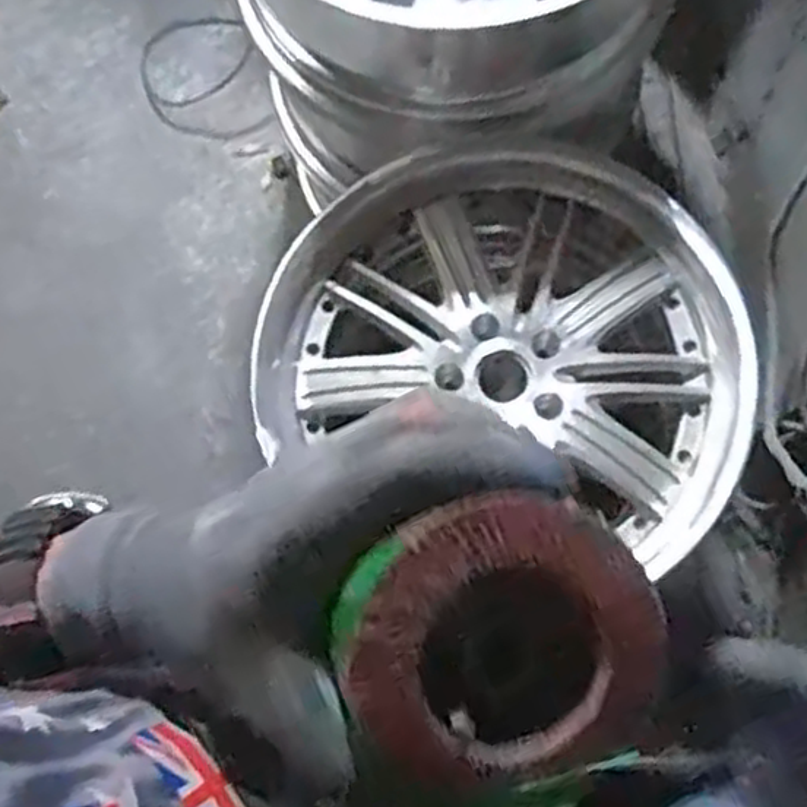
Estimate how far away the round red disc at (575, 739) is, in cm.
30.1
